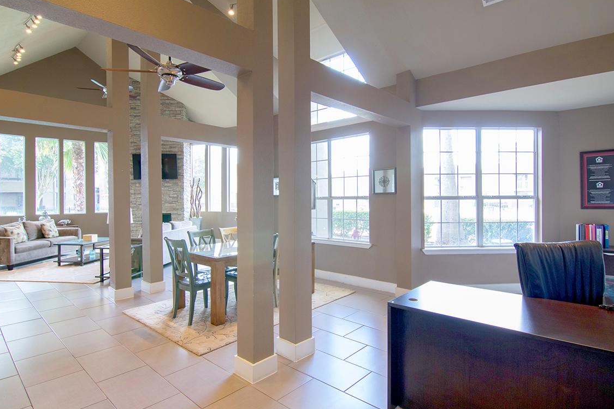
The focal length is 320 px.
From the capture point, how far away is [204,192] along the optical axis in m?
9.69

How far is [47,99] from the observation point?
380 cm

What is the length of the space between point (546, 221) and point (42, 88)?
38.6 feet

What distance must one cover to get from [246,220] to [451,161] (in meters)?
3.77

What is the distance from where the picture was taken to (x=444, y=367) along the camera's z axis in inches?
77.2

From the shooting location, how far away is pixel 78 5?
1616 mm

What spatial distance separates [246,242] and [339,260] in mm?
3293

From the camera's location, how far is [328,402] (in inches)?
88.6

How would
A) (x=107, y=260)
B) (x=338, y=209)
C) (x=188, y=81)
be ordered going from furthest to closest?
(x=107, y=260) > (x=338, y=209) > (x=188, y=81)

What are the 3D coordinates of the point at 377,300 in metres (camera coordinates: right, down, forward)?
(1.00, 1.37, 4.51)

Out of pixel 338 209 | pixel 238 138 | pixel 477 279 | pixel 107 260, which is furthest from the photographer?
pixel 107 260

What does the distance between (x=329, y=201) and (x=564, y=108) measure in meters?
3.78

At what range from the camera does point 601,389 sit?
1555 mm

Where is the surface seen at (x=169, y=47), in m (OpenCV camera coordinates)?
(-0.87, -0.99, 1.99)

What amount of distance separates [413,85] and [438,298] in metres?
3.41

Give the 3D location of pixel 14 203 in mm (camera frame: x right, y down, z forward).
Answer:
(-7641, -15, 8194)

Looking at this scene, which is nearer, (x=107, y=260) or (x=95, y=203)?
(x=107, y=260)

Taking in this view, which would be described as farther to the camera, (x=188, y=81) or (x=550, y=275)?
(x=188, y=81)

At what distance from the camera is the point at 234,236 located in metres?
7.40

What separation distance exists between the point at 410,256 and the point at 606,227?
2.57m

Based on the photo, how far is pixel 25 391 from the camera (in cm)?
239

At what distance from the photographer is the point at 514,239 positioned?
16.1ft

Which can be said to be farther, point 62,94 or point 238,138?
point 62,94
